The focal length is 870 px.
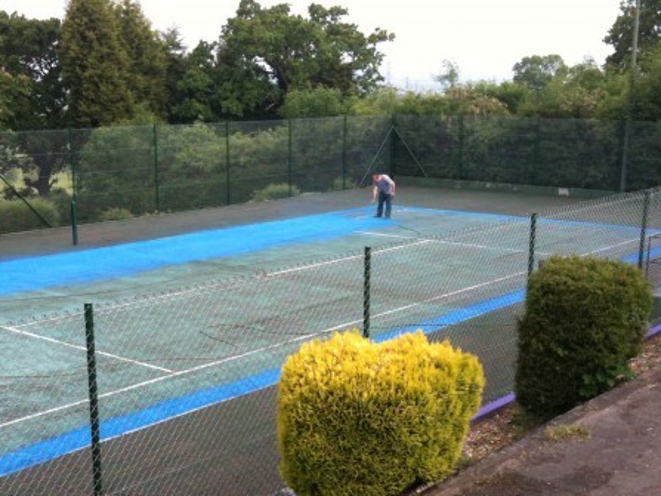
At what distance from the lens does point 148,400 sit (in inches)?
396

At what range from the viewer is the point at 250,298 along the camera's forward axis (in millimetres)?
15222

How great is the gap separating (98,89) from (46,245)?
18007 mm

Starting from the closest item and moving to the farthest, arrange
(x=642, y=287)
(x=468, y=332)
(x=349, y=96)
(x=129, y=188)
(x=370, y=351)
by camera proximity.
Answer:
(x=370, y=351), (x=642, y=287), (x=468, y=332), (x=129, y=188), (x=349, y=96)

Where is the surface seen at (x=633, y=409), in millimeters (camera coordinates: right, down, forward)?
(2965, 1577, 8521)

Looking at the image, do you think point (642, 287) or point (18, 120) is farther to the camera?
point (18, 120)

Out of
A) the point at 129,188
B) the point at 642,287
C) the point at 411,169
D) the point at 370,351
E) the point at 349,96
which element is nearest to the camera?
the point at 370,351

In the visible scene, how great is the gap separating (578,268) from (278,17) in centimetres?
4045

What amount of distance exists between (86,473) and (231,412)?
188 cm

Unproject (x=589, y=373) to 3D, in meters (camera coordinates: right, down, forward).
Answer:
(2.59, 1.26, 8.72)

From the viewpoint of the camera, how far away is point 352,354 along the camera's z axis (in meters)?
6.31

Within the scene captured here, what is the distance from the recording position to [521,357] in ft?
29.1

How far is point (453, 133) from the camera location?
34360 mm

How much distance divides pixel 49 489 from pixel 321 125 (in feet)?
83.5

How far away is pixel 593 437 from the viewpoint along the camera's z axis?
25.6 ft

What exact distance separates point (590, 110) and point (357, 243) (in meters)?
16.3

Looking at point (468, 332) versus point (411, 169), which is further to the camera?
point (411, 169)

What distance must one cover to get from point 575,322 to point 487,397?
1687mm

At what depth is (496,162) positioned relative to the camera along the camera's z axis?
3359 cm

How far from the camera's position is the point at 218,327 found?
13.3m

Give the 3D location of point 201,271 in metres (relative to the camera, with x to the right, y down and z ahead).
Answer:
(-2.71, 0.50, 18.23)

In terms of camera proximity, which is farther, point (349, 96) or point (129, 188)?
point (349, 96)

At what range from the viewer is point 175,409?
384 inches
